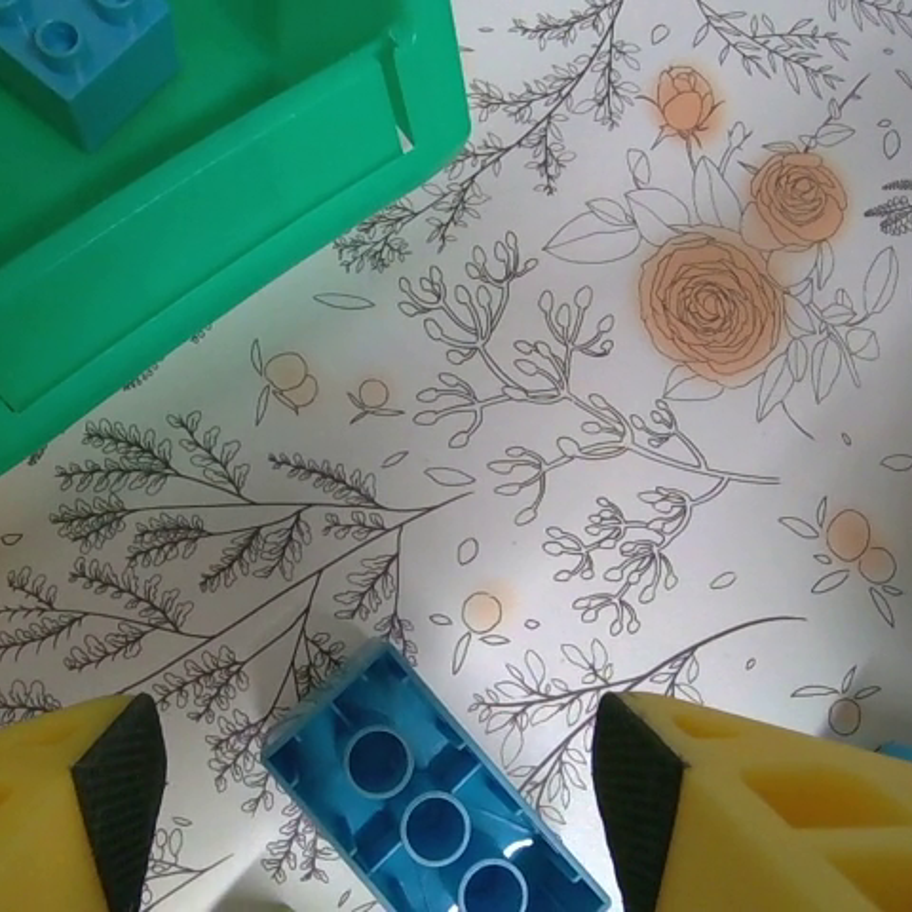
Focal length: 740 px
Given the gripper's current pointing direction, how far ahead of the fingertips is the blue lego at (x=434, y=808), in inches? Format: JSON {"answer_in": 1.1}
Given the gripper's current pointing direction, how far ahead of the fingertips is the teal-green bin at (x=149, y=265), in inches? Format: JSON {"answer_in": 2.4}
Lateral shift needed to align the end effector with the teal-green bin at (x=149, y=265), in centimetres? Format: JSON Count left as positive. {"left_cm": 4.0}
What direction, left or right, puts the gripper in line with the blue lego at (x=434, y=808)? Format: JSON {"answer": "right"}
